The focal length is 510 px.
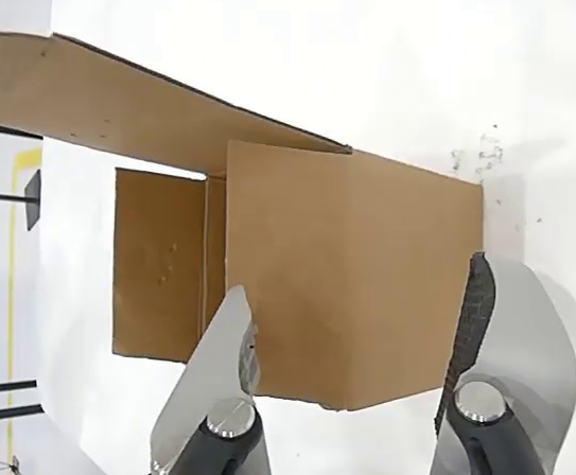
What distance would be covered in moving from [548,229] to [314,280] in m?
0.095

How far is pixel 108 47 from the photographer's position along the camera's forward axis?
501 mm

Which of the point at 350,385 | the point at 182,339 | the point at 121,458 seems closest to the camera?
the point at 350,385

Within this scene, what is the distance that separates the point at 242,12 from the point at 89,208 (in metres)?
0.269

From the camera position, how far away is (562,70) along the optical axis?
176mm

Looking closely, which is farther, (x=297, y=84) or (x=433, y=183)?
(x=297, y=84)

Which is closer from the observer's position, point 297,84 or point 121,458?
point 297,84

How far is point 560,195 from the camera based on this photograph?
0.174 m

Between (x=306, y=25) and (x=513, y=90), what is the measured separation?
0.141 m

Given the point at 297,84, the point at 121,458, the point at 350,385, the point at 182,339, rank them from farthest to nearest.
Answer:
1. the point at 121,458
2. the point at 297,84
3. the point at 182,339
4. the point at 350,385

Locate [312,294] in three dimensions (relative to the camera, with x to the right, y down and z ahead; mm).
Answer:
(4, 17, 143)

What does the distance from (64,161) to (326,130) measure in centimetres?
39.6

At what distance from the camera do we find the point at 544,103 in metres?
0.181

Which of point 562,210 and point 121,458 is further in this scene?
point 121,458

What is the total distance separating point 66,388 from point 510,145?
0.521m

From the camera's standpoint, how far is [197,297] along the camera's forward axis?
196 millimetres

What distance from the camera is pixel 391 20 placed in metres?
0.244

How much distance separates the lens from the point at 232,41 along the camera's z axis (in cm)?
34.8

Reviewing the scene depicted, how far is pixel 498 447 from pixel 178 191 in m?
0.152

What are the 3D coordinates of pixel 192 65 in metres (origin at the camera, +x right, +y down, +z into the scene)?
(-0.071, -0.120, 0.385)

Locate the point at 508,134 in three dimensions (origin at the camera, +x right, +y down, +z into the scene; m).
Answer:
(0.082, -0.040, 0.192)

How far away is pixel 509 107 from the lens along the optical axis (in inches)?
7.59

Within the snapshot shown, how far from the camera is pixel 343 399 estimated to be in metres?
0.141
